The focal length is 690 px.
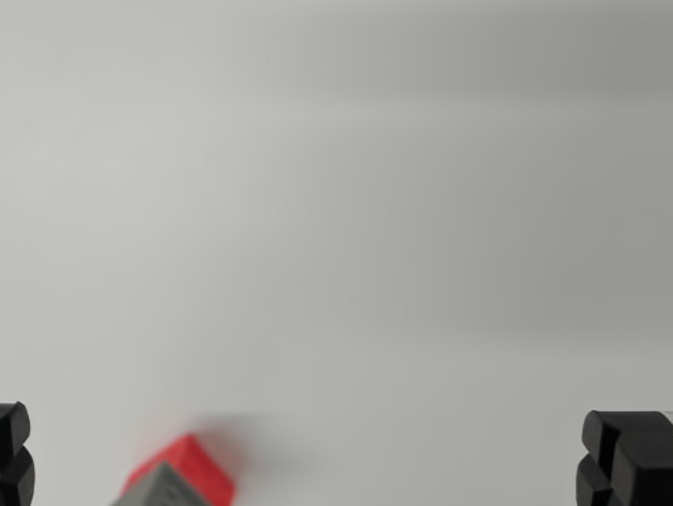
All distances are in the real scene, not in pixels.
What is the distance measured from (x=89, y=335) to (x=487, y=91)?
301 mm

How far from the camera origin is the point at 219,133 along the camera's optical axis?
0.431 metres

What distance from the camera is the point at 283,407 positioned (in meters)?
0.475

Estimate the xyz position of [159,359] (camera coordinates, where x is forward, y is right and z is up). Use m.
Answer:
(0.466, -0.119, -0.072)

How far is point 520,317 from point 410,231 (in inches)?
3.67

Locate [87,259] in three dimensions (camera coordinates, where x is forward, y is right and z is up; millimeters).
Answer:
(450, -163, -4)

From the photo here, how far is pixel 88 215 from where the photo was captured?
17.45 inches

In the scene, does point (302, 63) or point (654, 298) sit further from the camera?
point (654, 298)

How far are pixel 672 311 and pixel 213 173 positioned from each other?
1.015 ft

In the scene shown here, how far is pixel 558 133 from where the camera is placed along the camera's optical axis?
0.431 meters

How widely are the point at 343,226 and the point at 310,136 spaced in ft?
0.201

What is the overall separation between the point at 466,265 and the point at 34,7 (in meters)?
0.310

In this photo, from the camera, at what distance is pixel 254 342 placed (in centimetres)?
46.3

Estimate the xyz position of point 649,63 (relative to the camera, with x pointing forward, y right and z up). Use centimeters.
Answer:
(42.1, 18.7, 11.3)

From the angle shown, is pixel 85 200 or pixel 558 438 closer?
pixel 85 200

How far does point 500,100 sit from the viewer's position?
1.398 ft

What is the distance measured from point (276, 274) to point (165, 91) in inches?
5.30

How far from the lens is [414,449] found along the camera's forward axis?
0.482 metres

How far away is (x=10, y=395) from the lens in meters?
0.473

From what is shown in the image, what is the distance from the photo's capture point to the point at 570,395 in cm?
47.3

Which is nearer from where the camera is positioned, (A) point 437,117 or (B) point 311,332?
(A) point 437,117
